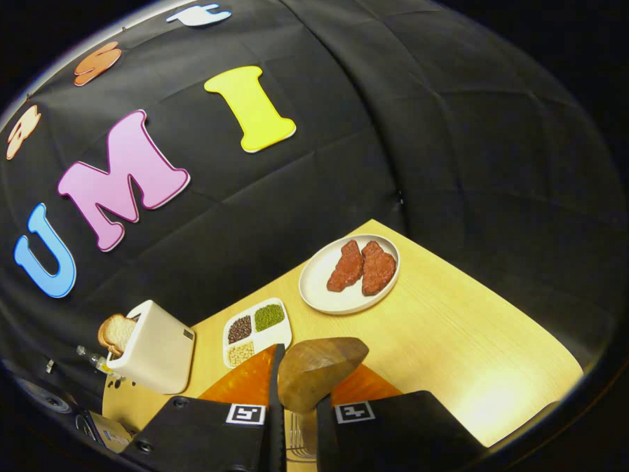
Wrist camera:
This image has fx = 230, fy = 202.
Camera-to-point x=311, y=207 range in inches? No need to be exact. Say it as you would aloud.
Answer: Twenty-seven inches.
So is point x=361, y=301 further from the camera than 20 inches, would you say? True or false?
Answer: False.
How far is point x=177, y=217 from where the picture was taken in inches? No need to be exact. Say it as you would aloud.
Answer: Twenty inches.
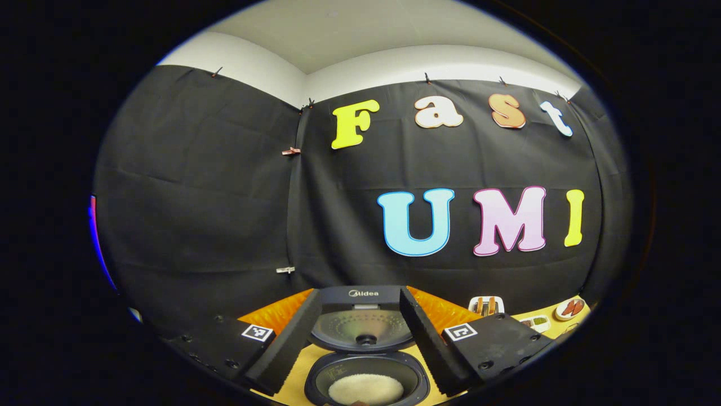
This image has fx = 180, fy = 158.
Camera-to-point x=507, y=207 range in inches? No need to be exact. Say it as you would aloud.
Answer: Twenty-two inches.
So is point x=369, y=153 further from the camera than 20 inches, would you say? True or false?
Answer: True.
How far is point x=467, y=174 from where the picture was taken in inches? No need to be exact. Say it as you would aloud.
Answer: Twenty-five inches.
